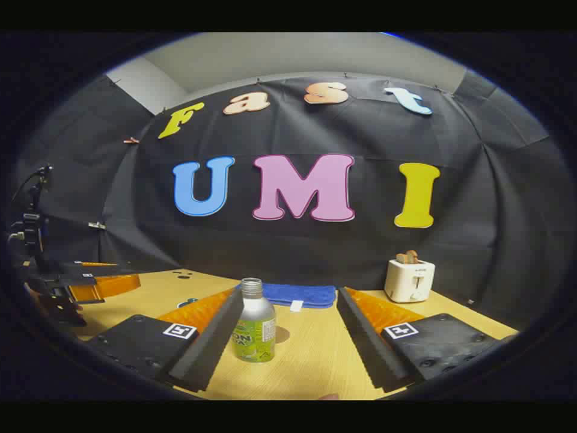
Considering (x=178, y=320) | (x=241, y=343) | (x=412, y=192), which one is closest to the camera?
(x=178, y=320)

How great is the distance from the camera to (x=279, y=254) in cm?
65.4

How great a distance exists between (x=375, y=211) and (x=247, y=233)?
475 millimetres

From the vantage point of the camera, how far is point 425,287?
403 millimetres

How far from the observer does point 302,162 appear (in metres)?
0.634

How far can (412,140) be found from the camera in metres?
0.542

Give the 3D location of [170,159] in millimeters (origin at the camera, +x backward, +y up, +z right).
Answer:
(-658, 313, -539)

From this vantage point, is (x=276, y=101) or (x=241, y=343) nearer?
(x=241, y=343)

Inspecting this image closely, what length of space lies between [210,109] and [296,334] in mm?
1101

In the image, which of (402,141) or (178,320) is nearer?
(178,320)

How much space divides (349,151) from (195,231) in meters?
0.733

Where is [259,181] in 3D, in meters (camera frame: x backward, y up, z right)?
(-0.666, 0.147, -0.108)

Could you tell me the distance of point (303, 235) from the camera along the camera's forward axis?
63.7cm

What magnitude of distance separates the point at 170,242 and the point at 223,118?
0.717 metres

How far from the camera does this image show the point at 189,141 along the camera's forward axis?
69.0cm

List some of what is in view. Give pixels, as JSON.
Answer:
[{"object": "uncapped silver metal water bottle", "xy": [253, 328]}]

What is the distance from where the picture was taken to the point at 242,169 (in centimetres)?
68.1

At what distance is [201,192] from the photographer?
28.55 inches
